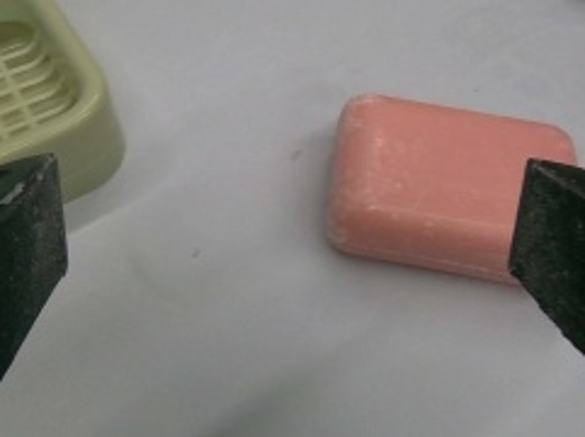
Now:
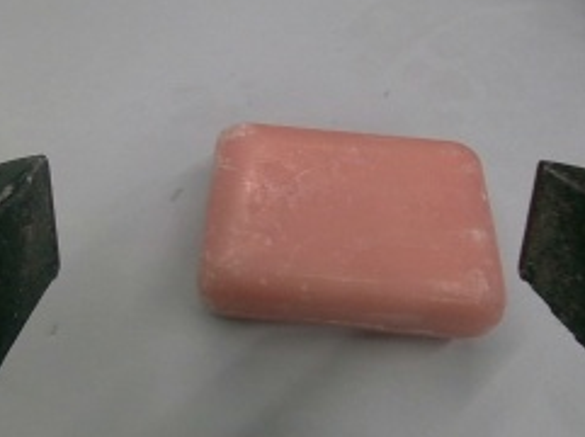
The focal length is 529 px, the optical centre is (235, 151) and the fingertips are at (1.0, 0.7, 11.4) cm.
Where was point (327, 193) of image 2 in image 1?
[445, 153]
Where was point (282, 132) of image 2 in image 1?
[404, 103]
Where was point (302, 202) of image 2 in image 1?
[424, 158]
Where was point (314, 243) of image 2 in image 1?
[437, 190]
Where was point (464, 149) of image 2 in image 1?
[559, 131]
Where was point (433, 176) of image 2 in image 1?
[534, 148]
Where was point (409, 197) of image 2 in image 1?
[514, 163]
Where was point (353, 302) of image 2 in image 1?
[469, 240]
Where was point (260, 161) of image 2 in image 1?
[387, 123]
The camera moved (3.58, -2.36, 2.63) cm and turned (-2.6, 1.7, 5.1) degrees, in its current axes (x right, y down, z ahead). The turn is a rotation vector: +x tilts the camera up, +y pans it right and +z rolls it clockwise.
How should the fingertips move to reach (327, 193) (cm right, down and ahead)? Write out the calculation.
Match in image 1: (445, 153)
Lens distortion: small
Corrected for the turn = (445, 153) rotated by (2.6, -1.7, -5.1) degrees = (426, 111)
Parallax in x = 426 − 327 = 99 px
Pixels from centre = 426 − 235 = 191 px
Depth = (focal length × move right − pixels from centre × move ahead) ÷ parallax = (529 × 3.58 − 191 × 2.63) ÷ 99 = (1893.82 − 502.33) ÷ 99 = 1391.49 ÷ 99 = 14.1 cm
Right of the camera = (x − centre x) × depth ÷ focal length = (327 − 235) × 14.1 ÷ 529 = 2.5 cm
Down from the camera = (y − centre y) × depth ÷ focal length = (193 − 151) × 14.1 ÷ 529 = 1.1 cm
Offset = (right, down, depth) − fingertips = (2.5, 1.1, 14.1) − (1.0, 0.7, 11.4) = (1.5, 0.4, 2.7) cm
Between the fingers? no
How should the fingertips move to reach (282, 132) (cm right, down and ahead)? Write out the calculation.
Match in image 1: (404, 103)
Lens distortion: small
Corrected for the turn = (404, 103) rotated by (2.6, -1.7, -5.1) degrees = (382, 65)
Parallax in x = 382 − 282 = 100 px
Pixels from centre = 382 − 235 = 147 px
Depth = (focal length × move right − pixels from centre × move ahead) ÷ parallax = (529 × 3.58 − 147 × 2.63) ÷ 100 = (1893.82 − 386.61) ÷ 100 = 1507.21 ÷ 100 = 15.1 cm
Right of the camera = (x − centre x) × depth ÷ focal length = (282 − 235) × 15.1 ÷ 529 = 1.3 cm
Down from the camera = (y − centre y) × depth ÷ focal length = (132 − 151) × 15.1 ÷ 529 = -0.5 cm
Offset = (right, down, depth) − fingertips = (1.3, -0.5, 15.1) − (1.0, 0.7, 11.4) = (0.3, -1.2, 3.7) cm
Between the fingers? no
